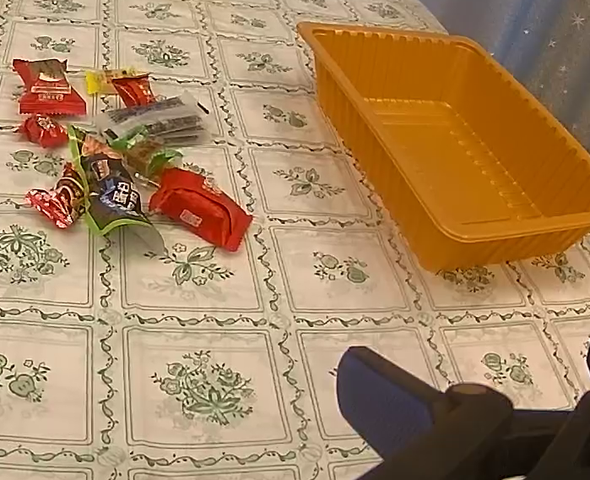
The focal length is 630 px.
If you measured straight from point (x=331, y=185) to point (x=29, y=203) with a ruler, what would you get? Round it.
0.22 meters
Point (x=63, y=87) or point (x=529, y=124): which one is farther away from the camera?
Point (x=529, y=124)
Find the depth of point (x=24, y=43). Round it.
0.51 meters
